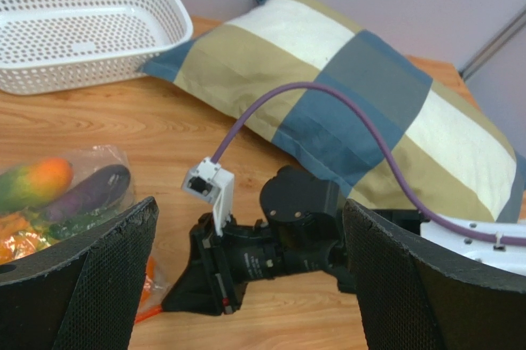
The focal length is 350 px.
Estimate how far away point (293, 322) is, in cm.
47.9
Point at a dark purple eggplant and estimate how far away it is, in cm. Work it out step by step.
Position in the image: (100, 190)
Endpoints: (55, 221), (129, 170)
Size in the image = √((129 - 55)² + (221 - 170)²) = 90 px
Actual size ≈ 11.0 cm
Distance from the camera = focal length · actual size / size in the image = 350 · 11.0 / 90 = 42.8 cm
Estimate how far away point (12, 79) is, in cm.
50.0
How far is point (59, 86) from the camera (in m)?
0.552
